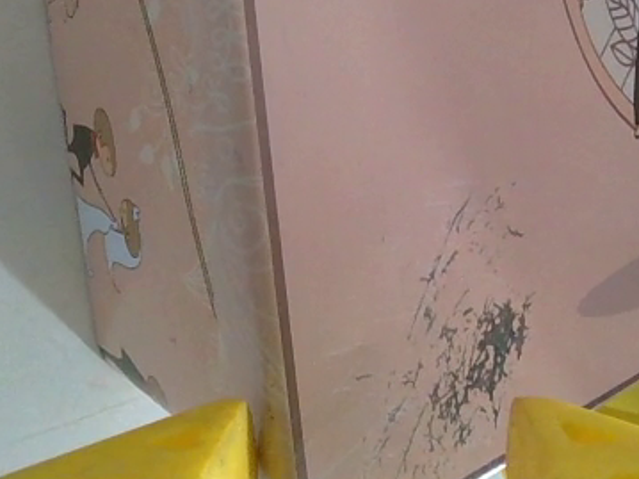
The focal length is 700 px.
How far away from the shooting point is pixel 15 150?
0.15m

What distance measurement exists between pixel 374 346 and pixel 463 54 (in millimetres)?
44

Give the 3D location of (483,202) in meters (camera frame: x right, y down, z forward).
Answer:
(0.026, -0.006, 0.108)

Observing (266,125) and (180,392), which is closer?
(266,125)

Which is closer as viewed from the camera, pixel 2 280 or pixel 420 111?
pixel 420 111

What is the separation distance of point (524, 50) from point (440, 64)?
0.02 m

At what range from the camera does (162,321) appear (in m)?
0.12

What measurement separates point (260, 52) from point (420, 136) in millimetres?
28

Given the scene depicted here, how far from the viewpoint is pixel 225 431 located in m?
0.08

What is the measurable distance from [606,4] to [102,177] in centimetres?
9.9

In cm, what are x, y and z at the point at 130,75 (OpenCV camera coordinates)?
(-3.0, -2.6, 11.3)

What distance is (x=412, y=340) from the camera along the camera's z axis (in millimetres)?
102

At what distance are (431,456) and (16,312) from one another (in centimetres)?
9.3

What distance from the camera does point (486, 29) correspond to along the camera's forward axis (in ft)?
0.34

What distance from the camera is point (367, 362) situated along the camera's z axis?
0.10m

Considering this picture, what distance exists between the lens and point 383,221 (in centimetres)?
9.6

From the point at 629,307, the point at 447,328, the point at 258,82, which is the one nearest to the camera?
the point at 258,82

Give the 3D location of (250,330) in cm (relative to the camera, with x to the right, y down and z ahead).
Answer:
(-0.9, 1.1, 9.1)

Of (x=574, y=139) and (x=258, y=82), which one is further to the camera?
(x=574, y=139)

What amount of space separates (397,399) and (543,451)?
0.03 m

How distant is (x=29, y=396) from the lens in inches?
6.12

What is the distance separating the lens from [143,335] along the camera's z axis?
0.440 feet

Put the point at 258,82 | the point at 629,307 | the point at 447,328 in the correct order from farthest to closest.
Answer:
1. the point at 629,307
2. the point at 447,328
3. the point at 258,82
